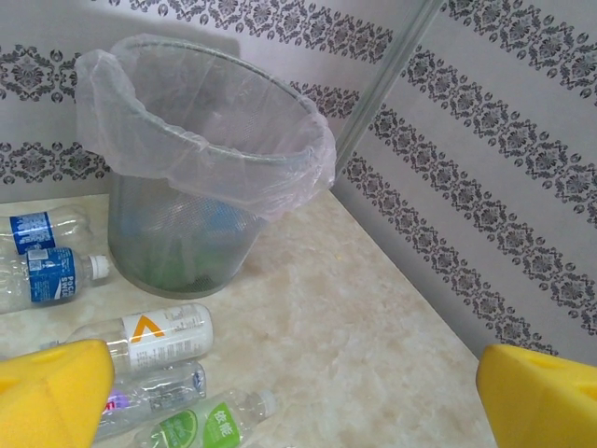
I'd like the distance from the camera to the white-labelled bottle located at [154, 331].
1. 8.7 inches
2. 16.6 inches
2. 16.6 inches
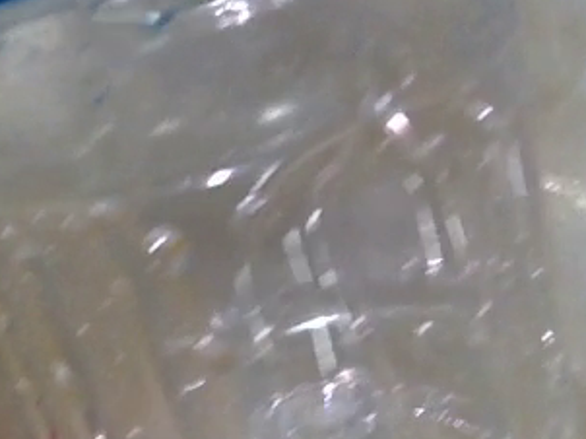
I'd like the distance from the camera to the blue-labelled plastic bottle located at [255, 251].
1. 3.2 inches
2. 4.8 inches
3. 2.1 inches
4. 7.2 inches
2. 4.8 inches
